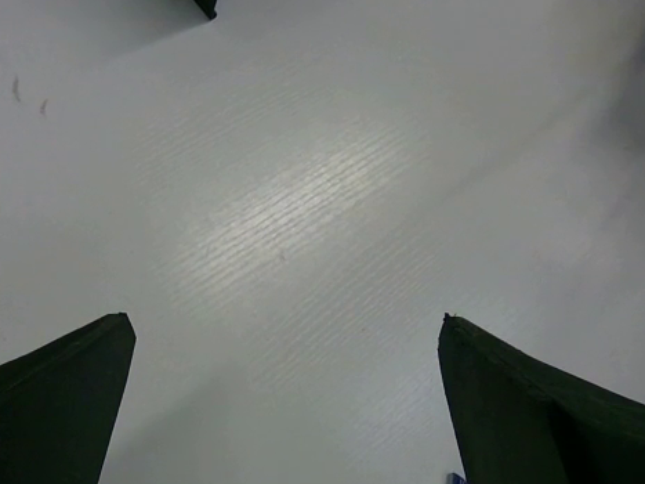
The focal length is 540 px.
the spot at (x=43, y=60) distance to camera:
304 mm
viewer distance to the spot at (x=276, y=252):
335 mm
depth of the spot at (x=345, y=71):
369 mm
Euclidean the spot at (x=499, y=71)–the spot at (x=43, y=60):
312 mm
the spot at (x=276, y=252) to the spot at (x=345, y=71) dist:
133 mm
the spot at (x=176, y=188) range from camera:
319 mm
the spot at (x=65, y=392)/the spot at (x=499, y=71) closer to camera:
The spot at (x=65, y=392)
